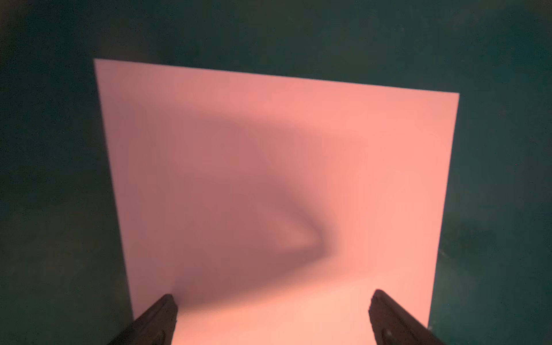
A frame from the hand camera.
[request] what depth is the spot at pixel x=181, y=325 at
Options: 11.5 inches | 6.7 inches | 2.3 inches | 4.0 inches
[reply] 4.0 inches
[request] Report the point-to-point distance between the spot at pixel x=181, y=325 and the spot at pixel x=326, y=55.
Options: 5.9 inches | 1.1 inches | 3.4 inches | 2.0 inches
[reply] 5.9 inches
[request] The spot at pixel x=271, y=219 is how far from the camera?
Options: 8.7 inches | 0.9 inches | 4.1 inches | 2.0 inches
[reply] 4.1 inches
